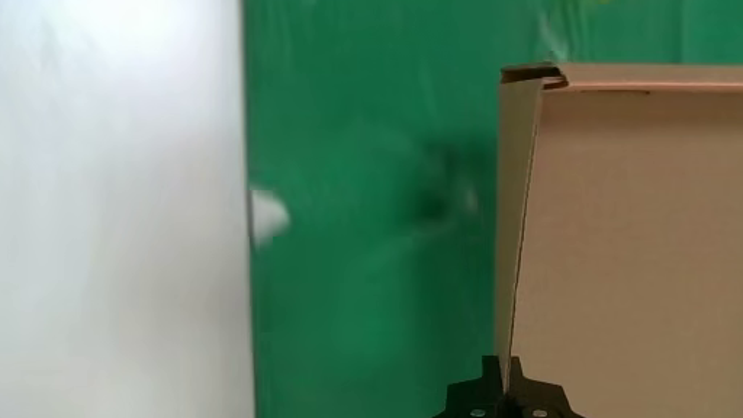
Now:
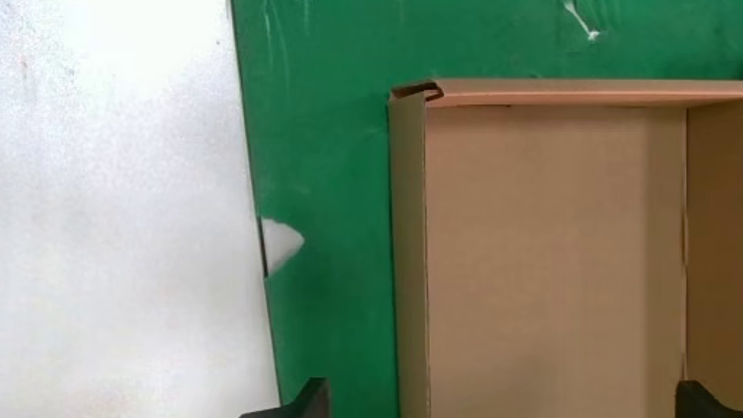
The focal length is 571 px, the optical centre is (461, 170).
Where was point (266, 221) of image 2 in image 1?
[255, 191]
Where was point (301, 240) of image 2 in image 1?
[288, 218]
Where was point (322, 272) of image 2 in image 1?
[304, 244]
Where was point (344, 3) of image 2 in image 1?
[344, 1]
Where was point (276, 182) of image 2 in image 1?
[269, 157]
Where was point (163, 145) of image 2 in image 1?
[167, 114]
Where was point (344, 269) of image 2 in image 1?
[325, 243]
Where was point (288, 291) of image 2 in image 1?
[271, 259]
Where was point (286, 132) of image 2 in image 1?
[282, 112]
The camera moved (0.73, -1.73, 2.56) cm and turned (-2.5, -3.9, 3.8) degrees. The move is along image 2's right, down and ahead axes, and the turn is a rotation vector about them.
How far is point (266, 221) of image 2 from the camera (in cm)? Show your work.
Same point in image 1: (255, 191)
Lens distortion: small
Corrected for the turn = (255, 191) rotated by (2.5, 3.9, -3.8) degrees = (299, 178)
Disparity in y = 178 - 221 = -43 px
Pixels from centre = 178 - 170 = 8 px
Depth = (focal length × move down - pixels from centre × move ahead) / disparity = (571 × (-1.73) - 8 × 2.56) / (-43) = (-987.83 - 20.48) / (-43) = -1008.31 / (-43) = 23.4 cm
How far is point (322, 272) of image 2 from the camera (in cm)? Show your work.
Same point in image 1: (304, 244)
Lens distortion: small
Corrected for the turn = (304, 244) rotated by (2.5, 3.9, -3.8) degrees = (350, 227)
Disparity in y = 227 - 272 = -45 px
Pixels from centre = 227 - 170 = 57 px
Depth = (focal length × move down - pixels from centre × move ahead) / disparity = (571 × (-1.73) - 57 × 2.56) / (-45) = (-987.83 - 145.92) / (-45) = -1133.75 / (-45) = 25.2 cm
